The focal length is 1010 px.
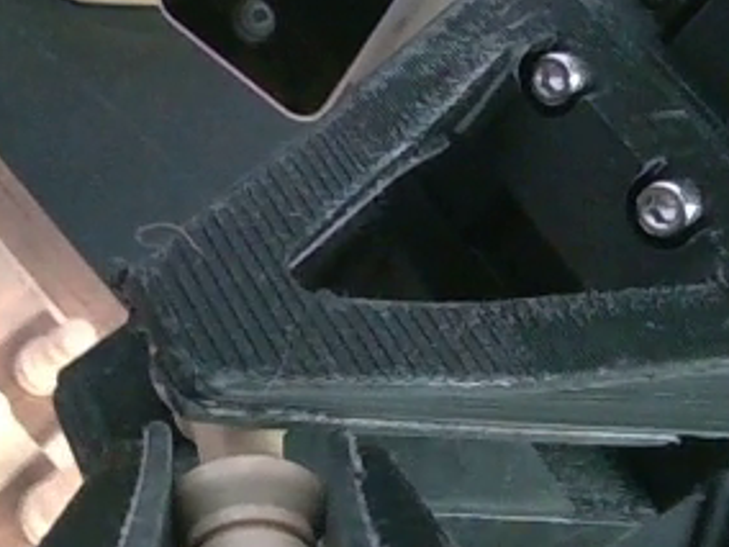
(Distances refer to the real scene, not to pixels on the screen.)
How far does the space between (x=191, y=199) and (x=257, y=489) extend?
0.31m

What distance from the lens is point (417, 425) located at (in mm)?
103

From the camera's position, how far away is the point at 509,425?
4.23 inches

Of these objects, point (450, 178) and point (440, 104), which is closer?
point (440, 104)

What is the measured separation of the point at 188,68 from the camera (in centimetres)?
42.0

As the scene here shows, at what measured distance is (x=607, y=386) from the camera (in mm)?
106

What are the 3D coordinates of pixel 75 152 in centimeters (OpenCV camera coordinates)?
(-10.5, -4.4, 35.8)

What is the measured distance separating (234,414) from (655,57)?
0.07 m

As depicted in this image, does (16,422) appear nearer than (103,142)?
Yes

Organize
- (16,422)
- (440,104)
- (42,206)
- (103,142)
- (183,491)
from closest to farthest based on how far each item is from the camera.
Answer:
(183,491)
(440,104)
(16,422)
(42,206)
(103,142)

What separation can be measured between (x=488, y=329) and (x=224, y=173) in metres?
0.31

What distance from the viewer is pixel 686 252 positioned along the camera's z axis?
4.68 inches

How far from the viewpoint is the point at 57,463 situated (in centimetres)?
27.2

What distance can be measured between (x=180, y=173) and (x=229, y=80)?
66 millimetres

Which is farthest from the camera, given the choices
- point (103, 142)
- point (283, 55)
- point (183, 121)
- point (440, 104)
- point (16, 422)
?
point (183, 121)

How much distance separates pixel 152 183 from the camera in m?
0.38

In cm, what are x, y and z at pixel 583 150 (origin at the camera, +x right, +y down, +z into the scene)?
(2.7, -1.5, 12.6)

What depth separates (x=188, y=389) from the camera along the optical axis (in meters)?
0.09

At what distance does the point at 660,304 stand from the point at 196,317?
5.0cm

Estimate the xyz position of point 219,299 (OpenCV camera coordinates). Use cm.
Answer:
(-1.4, 0.2, 9.5)

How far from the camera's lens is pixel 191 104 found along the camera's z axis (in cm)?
41.1

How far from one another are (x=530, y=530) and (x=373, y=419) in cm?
4.3

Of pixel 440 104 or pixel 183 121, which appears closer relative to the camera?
pixel 440 104
